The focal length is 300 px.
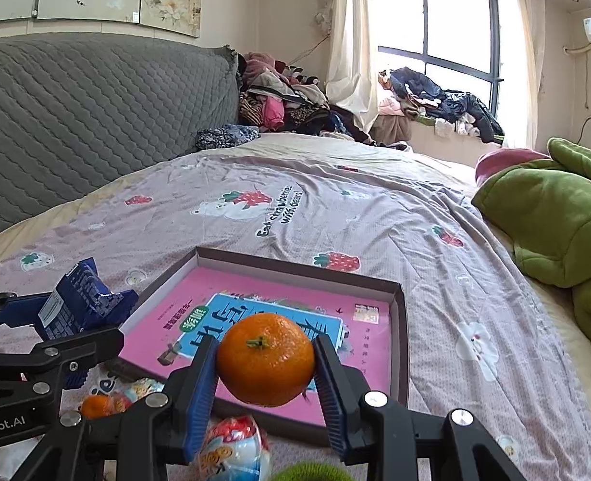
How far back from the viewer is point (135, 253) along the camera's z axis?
437 millimetres

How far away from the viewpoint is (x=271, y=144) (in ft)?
4.571

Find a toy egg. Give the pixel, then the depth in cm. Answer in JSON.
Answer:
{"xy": [235, 462], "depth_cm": 13.8}

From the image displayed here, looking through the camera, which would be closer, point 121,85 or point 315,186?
point 315,186

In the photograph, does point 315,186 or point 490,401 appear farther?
point 315,186

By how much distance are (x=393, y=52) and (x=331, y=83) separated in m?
1.242

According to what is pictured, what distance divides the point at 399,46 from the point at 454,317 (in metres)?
3.405

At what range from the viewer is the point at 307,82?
7.546 feet

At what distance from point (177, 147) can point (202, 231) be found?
0.850 metres

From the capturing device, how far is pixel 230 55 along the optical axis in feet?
5.379

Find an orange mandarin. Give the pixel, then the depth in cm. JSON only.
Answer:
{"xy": [266, 366], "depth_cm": 9.3}

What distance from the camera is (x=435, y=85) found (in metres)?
2.567

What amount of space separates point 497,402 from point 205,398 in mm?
307

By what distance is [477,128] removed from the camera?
227.2 cm

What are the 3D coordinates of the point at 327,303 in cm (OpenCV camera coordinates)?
(4.1, 8.0, 36.9)

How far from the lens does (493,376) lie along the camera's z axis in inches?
10.09

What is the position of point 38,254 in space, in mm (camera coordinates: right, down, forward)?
(-475, 14, 396)

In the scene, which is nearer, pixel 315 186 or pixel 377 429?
pixel 377 429

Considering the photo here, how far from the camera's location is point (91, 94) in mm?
708
